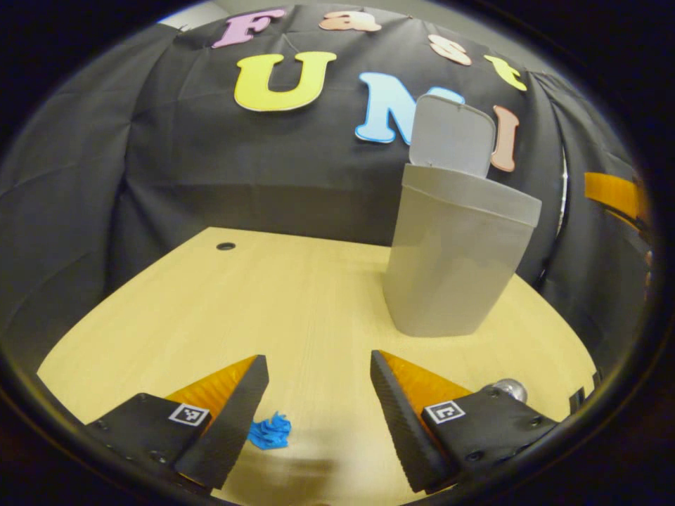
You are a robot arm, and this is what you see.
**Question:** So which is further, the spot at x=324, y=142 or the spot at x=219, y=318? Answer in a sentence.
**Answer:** It would be the spot at x=324, y=142.

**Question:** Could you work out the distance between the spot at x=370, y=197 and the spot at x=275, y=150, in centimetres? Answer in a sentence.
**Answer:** It's about 34.4 cm.

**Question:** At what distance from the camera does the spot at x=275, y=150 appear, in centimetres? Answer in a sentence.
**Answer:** The spot at x=275, y=150 sits about 61.8 cm away.

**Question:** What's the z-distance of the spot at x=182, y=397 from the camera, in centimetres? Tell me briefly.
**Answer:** 6.8 cm, roughly.

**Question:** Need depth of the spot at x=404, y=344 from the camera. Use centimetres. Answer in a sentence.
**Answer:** The depth is 33.9 cm.

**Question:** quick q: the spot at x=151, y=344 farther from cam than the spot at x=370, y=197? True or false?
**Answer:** false

